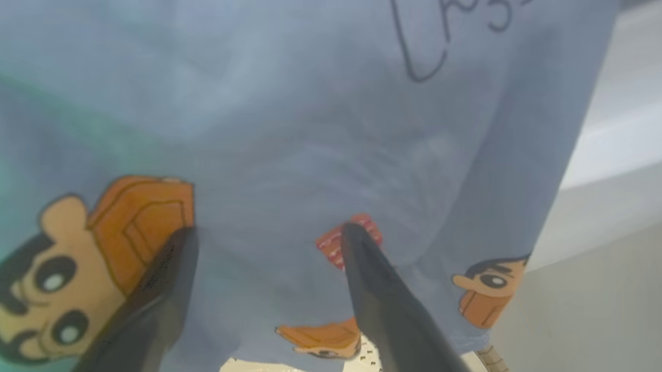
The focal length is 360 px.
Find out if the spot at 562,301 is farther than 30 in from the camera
No

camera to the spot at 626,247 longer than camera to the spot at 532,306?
Yes

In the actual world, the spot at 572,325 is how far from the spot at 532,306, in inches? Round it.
2 in

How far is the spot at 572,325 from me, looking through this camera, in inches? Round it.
16 in

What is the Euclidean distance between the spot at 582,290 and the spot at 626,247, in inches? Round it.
4 in

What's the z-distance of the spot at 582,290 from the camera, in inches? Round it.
17 in

